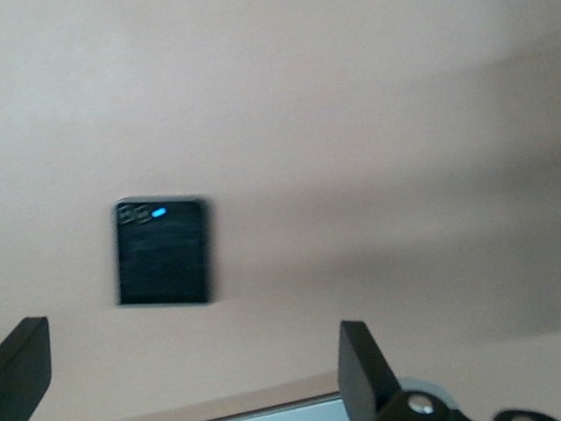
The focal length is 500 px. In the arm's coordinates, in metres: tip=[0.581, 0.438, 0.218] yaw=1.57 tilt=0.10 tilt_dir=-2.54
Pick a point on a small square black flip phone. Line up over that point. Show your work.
Small square black flip phone: pixel (163, 253)
Where the gripper would land: (230, 220)
Gap right in the picture ≈ -0.052 m
Gap up in the picture ≈ -0.025 m
Picture right, in the arm's axes = (cos(yaw), sin(yaw)) = (cos(1.57), sin(1.57)) = (0.001, 1.000)
Picture up, in the arm's axes = (-sin(yaw), cos(yaw)) = (-1.000, 0.001)
Move = gap right × picture right + gap up × picture up = -0.052 × (0.001, 1.000) + (-0.025) × (-1.000, 0.001) = (0.025, -0.052) m
Goal = tip + move = (0.581, 0.438) + (0.025, -0.052) = (0.606, 0.386) m
Distance to move = √(0.025² + (-0.052)²) = 0.058 m
Already lined up (within 0.02 m)? 0.058 ≥ 0.02, so no
